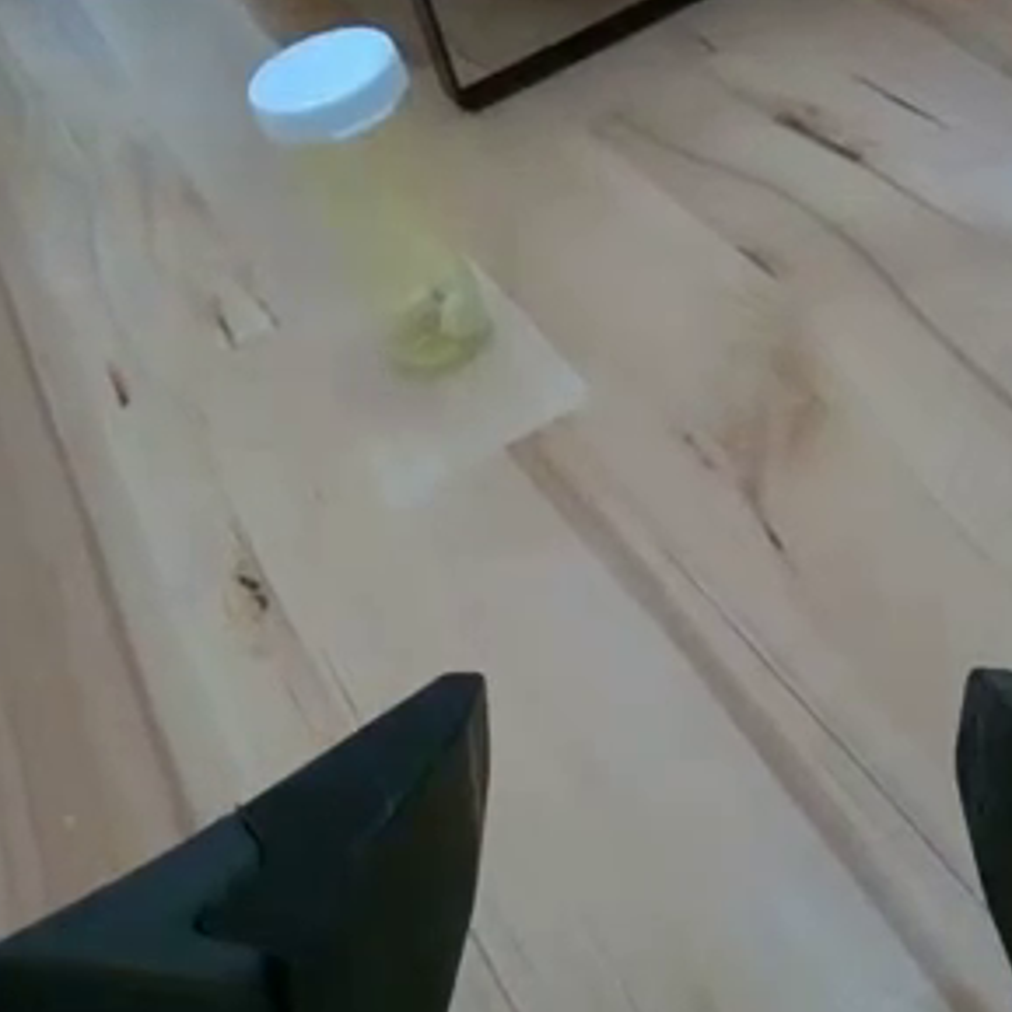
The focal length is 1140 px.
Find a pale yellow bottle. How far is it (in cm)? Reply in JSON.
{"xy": [334, 82], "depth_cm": 18.9}
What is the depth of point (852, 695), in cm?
16.7
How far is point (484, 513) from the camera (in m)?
0.205
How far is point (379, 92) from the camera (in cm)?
18.9
